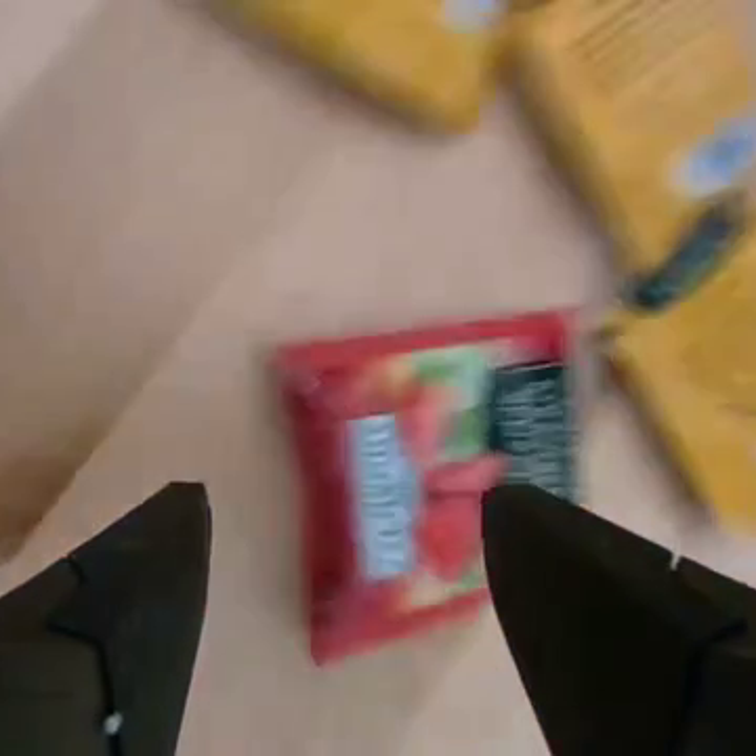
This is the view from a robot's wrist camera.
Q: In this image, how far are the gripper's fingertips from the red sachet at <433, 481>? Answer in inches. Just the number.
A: 1.3
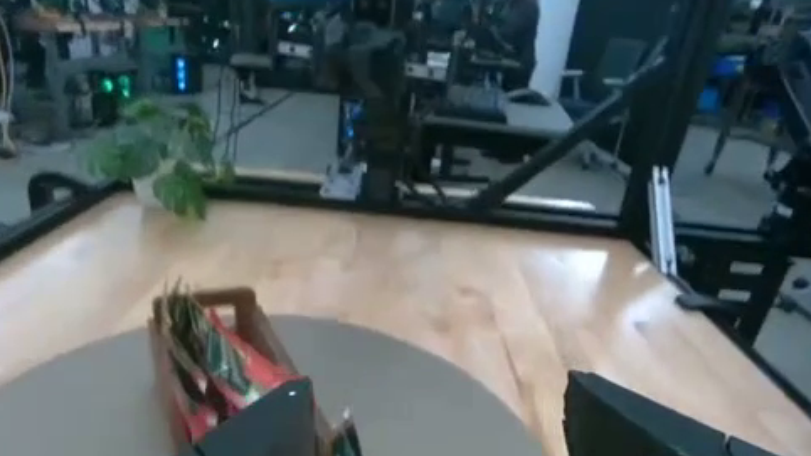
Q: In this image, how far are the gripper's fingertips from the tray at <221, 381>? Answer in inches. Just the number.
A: 7.0
